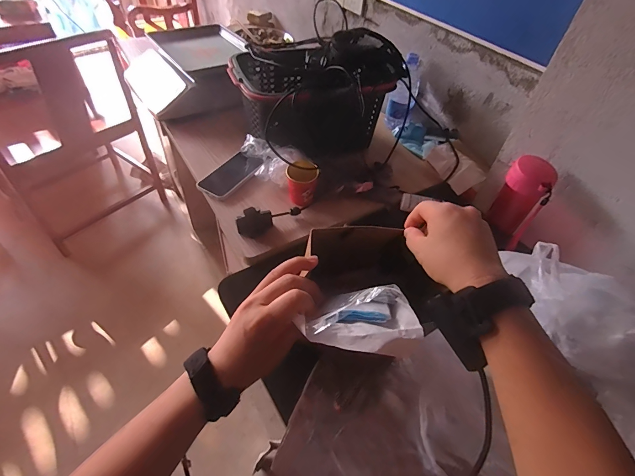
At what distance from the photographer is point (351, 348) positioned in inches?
11.35

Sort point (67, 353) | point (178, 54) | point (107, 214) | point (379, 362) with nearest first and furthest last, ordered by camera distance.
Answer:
point (379, 362), point (178, 54), point (67, 353), point (107, 214)

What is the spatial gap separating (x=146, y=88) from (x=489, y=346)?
1366 millimetres

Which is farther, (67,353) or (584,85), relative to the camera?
(67,353)

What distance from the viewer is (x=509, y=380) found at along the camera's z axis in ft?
0.775

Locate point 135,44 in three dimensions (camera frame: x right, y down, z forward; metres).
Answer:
(-0.736, -0.786, 1.367)

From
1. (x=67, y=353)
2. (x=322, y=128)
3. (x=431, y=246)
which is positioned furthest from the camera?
(x=67, y=353)

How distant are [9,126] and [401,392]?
1.741 m

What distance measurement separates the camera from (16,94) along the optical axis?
1.634 m

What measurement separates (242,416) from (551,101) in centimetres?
121.4

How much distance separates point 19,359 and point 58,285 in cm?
32.8

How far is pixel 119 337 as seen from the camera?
1295 millimetres

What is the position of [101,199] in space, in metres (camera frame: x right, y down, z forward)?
(-1.169, -0.207, 1.827)

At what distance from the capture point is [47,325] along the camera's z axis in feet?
4.226

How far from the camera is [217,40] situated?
1.038m

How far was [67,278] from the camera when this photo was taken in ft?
4.764

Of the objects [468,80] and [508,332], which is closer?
[508,332]

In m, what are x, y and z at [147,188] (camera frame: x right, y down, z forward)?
(-0.869, -0.251, 1.723)

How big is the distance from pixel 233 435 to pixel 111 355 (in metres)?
0.548

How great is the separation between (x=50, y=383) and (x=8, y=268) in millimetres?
607

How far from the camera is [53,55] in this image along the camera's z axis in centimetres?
108.9

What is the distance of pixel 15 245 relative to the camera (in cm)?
149.6

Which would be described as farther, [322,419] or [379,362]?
[379,362]
